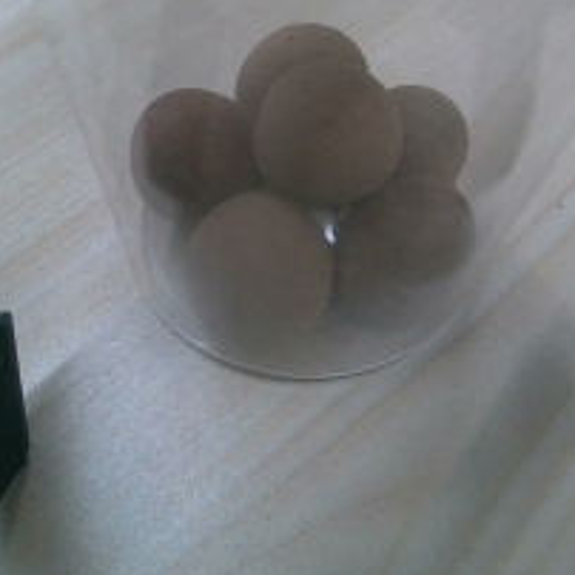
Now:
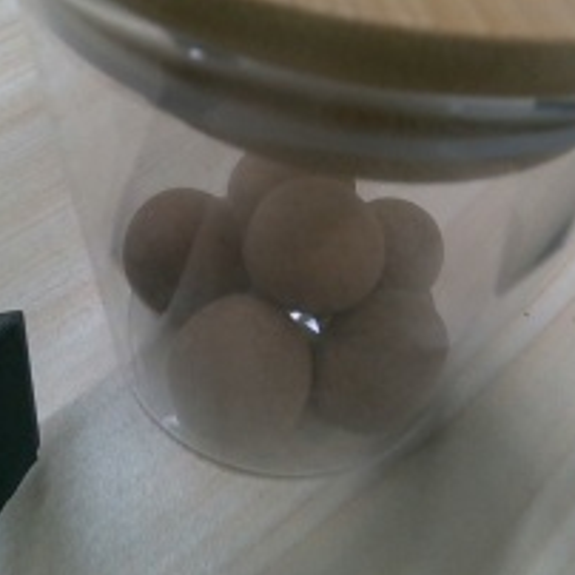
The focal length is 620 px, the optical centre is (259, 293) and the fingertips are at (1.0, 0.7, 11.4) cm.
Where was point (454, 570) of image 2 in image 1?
[491, 464]
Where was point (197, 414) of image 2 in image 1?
[217, 322]
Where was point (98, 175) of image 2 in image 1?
[100, 87]
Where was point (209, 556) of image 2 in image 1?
[237, 461]
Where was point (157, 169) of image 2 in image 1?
[161, 73]
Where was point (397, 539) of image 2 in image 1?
[430, 437]
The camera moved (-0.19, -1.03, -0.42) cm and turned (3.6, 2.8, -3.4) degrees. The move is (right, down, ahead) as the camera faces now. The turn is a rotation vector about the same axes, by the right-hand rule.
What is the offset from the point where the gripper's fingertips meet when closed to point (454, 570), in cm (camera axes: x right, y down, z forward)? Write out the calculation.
Match in image 1: (491, 464)
Lens distortion: small
Without the rotation = (491, 464) rotated by (-3.6, -2.8, 3.4) degrees = (450, 516)
Shift in y = 516 − 570 = -54 px
Pixels from centre = 516 − 293 = 223 px
Depth = (focal length × move down − pixels from centre × move ahead) / shift = (620 × (-1.03) − 223 × (-0.42)) / (-54) = (-638.6 − (-93.66)) / (-54) = -544.94 / (-54) = 10.1 cm
Right of the camera = (x − centre x) × depth / focal length = (454 − 259) × 10.1 / 620 = 3.2 cm
Down from the camera = (y − centre y) × depth / focal length = (570 − 293) × 10.1 / 620 = 4.5 cm
From the fingertips = (right, down, depth) − fingertips = (3.2, 4.5, 10.1) − (1.0, 0.7, 11.4) = (2.2, 3.8, -1.3) cm
Would the fingertips close on that exact spot? no
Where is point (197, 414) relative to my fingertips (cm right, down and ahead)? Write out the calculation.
Match in image 1: (217, 322)
Lens distortion: small
Without the rotation = (217, 322) rotated by (-3.6, -2.8, 3.4) degrees = (183, 358)
Shift in y = 358 − 414 = -56 px
Pixels from centre = 358 − 293 = 65 px
Depth = (focal length × move down − pixels from centre × move ahead) / shift = (620 × (-1.03) − 65 × (-0.42)) / (-56) = (-638.6 − (-27.3)) / (-56) = -611.3 / (-56) = 10.9 cm
Right of the camera = (x − centre x) × depth / focal length = (197 − 259) × 10.9 / 620 = -1.1 cm
Down from the camera = (y − centre y) × depth / focal length = (414 − 293) × 10.9 / 620 = 2.1 cm
From the fingertips = (right, down, depth) − fingertips = (-1.1, 2.1, 10.9) − (1.0, 0.7, 11.4) = (-2.1, 1.4, -0.5) cm
Would the fingertips close on that exact spot? maybe
